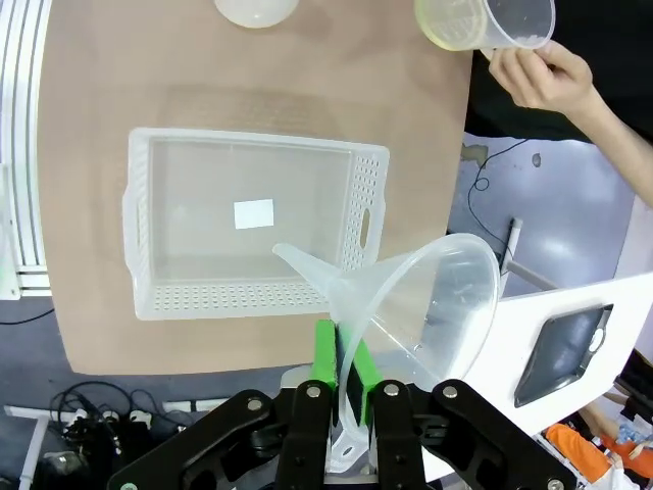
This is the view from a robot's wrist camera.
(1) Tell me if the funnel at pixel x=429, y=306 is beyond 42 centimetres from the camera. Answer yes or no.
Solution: no
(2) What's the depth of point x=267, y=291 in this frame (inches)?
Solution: 19.3 inches
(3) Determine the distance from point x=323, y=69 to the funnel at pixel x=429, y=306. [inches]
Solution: 14.3 inches
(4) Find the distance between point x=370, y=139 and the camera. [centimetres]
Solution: 48.8 centimetres
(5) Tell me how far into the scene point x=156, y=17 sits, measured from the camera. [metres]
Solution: 0.338 metres
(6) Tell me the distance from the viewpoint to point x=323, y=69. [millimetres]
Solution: 432 millimetres
